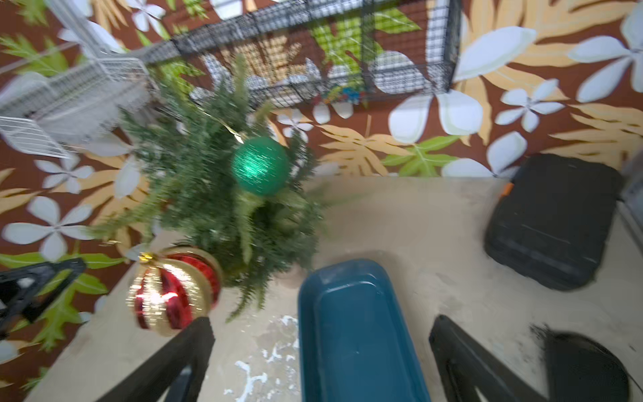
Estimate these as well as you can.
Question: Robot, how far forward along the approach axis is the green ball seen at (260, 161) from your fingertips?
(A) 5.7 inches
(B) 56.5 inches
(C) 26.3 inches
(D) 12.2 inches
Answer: A

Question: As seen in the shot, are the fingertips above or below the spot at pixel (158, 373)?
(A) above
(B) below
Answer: A

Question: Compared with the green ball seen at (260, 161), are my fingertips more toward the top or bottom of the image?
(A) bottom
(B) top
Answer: A

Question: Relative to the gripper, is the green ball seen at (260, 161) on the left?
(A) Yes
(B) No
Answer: A

